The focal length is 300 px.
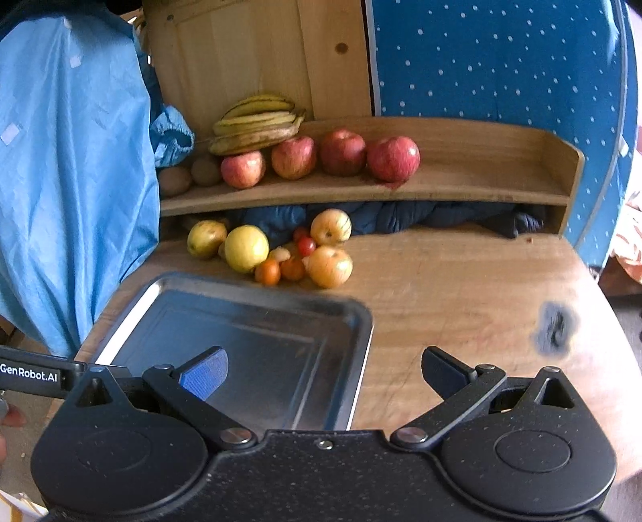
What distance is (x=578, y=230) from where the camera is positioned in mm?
401

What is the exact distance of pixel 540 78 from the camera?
29.0cm

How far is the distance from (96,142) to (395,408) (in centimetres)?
50.4

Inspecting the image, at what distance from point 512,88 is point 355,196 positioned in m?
0.306

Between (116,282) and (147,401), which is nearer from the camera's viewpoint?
(147,401)

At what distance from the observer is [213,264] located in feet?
1.324

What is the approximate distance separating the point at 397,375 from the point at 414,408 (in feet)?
0.118

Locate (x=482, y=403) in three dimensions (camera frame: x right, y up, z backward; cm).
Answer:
(4.2, -3.4, -6.8)

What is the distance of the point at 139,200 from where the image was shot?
0.372 m

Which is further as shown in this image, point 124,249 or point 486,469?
point 124,249

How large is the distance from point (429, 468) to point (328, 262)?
287 millimetres

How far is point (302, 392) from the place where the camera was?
0.842 ft

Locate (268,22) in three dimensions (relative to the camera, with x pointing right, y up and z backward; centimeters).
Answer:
(-8.0, 36.7, -31.2)

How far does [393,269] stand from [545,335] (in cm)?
19.7

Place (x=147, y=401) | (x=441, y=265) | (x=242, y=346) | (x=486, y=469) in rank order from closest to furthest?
(x=486, y=469) → (x=147, y=401) → (x=242, y=346) → (x=441, y=265)

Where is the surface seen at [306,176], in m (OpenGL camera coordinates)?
(-0.025, 0.144, -0.413)

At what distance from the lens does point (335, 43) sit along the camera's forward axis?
32.7 cm

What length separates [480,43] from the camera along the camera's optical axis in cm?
28.0

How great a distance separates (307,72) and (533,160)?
0.383m

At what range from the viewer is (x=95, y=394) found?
2.62 inches

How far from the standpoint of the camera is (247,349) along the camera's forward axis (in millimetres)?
295

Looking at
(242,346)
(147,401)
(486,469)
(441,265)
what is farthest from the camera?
(441,265)

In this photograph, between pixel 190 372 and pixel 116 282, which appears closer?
pixel 190 372
